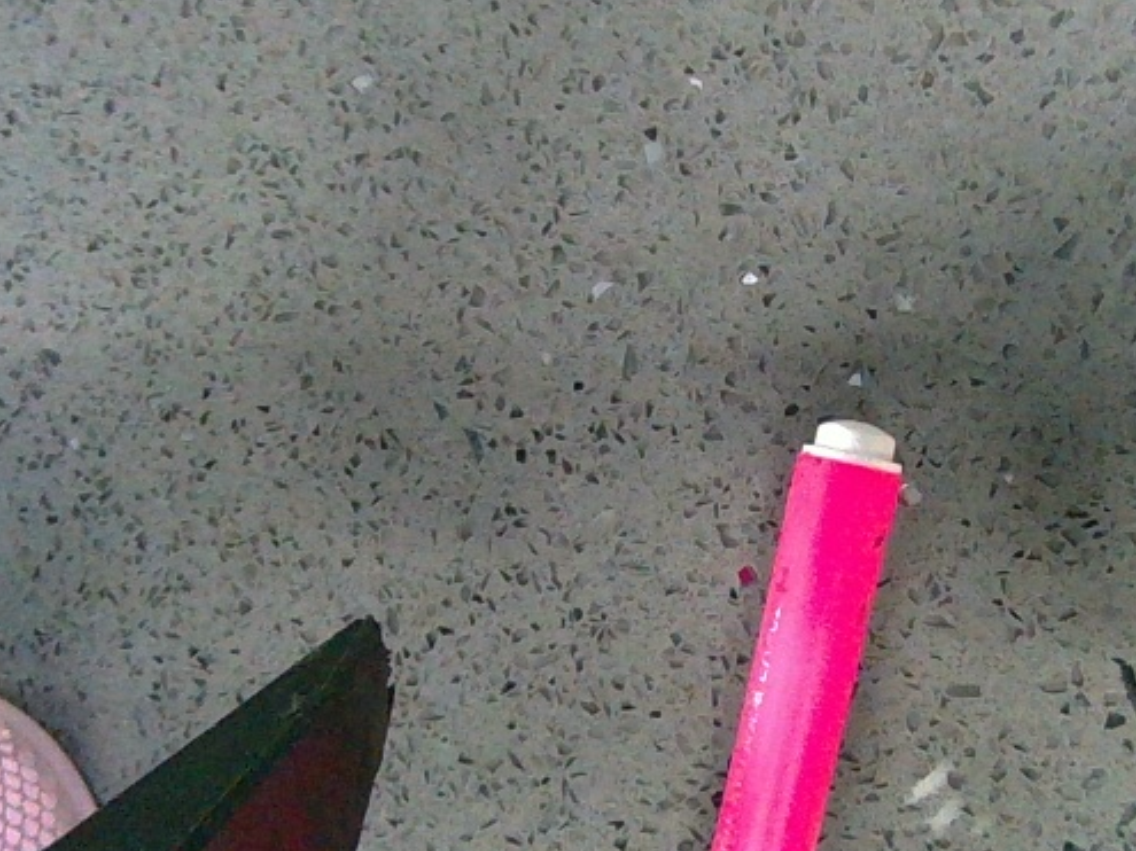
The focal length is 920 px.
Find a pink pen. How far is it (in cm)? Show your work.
Pixel: (845, 480)
Edge pixels: (746, 698), (846, 721)
Size in pixels = √((846 - 746)² + (721 - 698)²) = 103 px
Physical size ≈ 1.5 cm
Depth = focal length × physical size / size in pixels = 920 × 1.5 / 103 = 13.4 cm
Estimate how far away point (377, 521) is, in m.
0.154
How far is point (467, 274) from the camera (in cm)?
15.2
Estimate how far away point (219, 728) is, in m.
0.079
